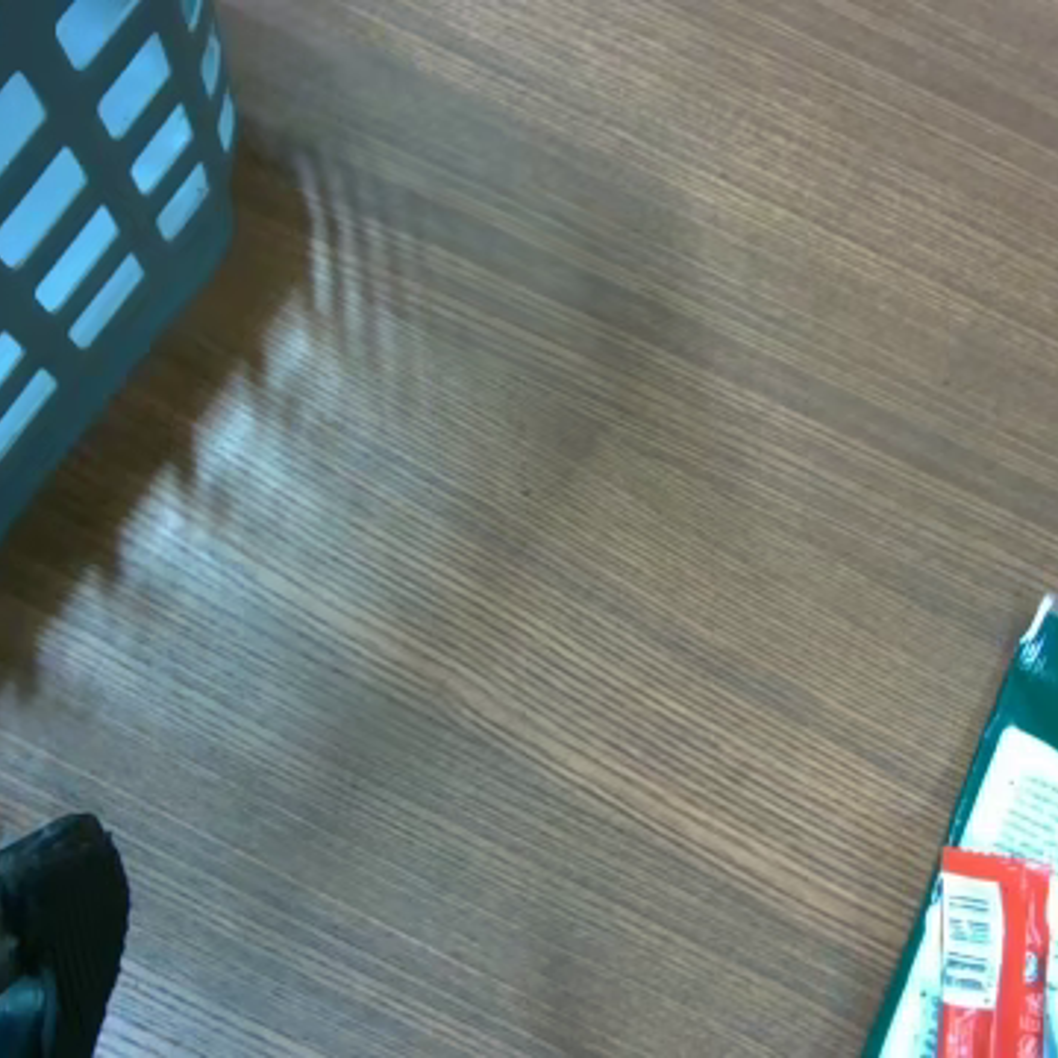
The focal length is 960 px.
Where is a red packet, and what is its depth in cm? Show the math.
Pixel: (994, 886)
Edges: (940, 952), (1049, 953)
Size in the image = sqrt((1049 - 940)^2 + (953 - 952)^2) = 109 px
Real size: about 3.2 cm
Depth = focal length * real size / size in the image = 960 * 3.2 / 109 = 28.2 cm
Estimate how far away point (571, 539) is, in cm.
29.5
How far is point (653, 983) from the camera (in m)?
0.264
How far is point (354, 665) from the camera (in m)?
0.279
